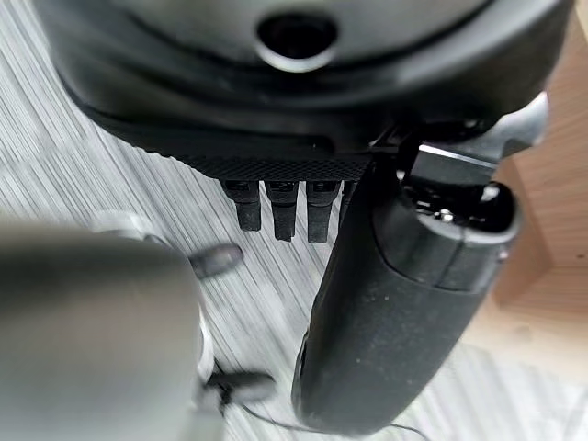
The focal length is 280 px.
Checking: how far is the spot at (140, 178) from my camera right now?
Its depth is about 0.54 metres.

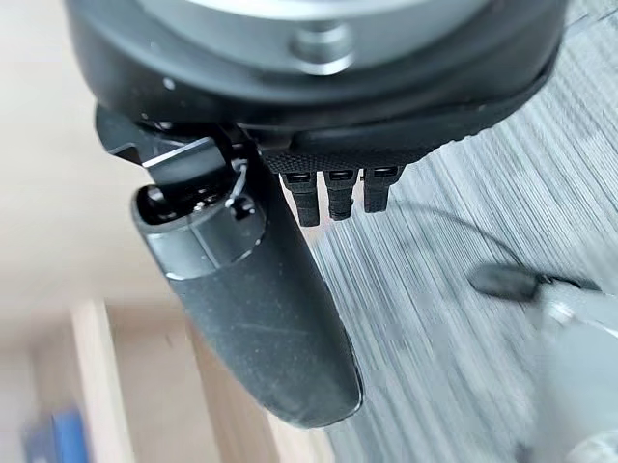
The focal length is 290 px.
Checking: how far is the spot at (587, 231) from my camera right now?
Its depth is about 0.48 metres.

